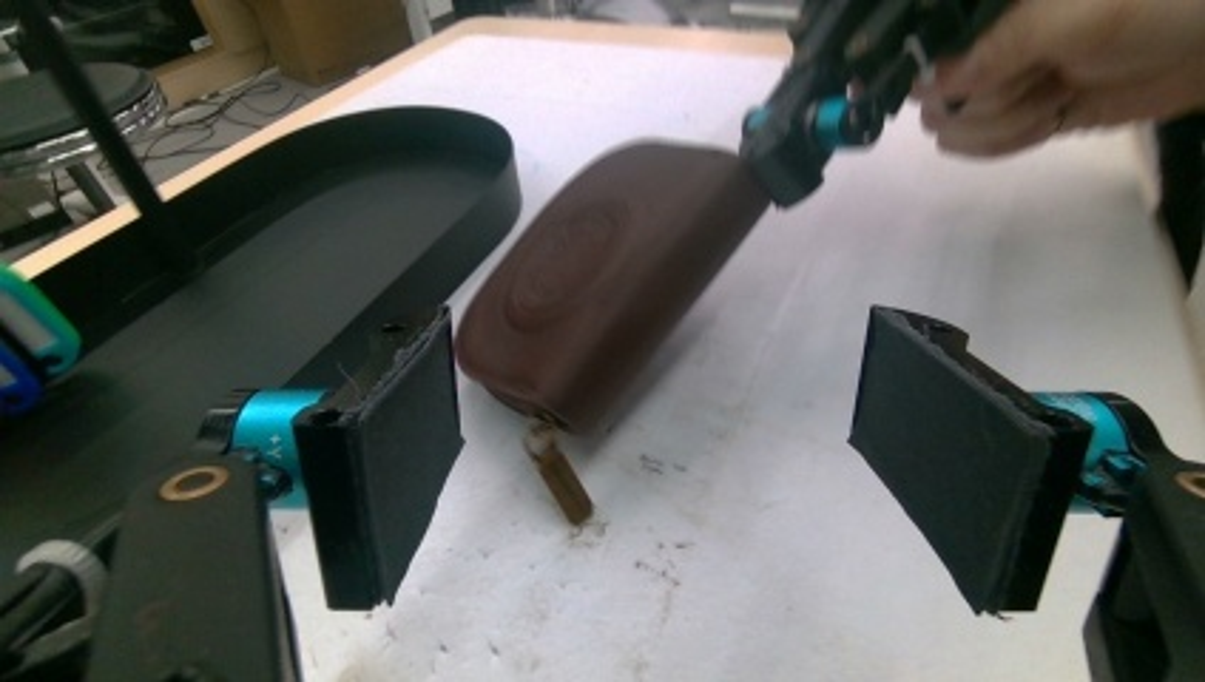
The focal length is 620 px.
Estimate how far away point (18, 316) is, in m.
0.230
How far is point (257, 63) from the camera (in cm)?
245.0
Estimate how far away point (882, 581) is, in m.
0.172
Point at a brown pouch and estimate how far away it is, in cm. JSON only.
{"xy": [620, 251], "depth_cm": 20.7}
